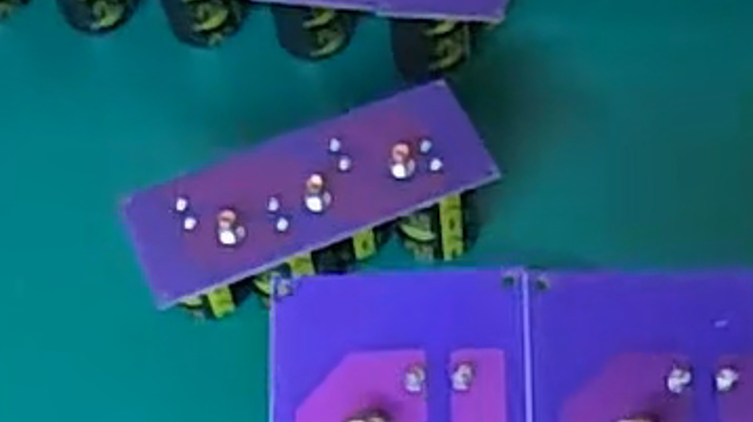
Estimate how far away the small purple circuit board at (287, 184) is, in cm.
51.9
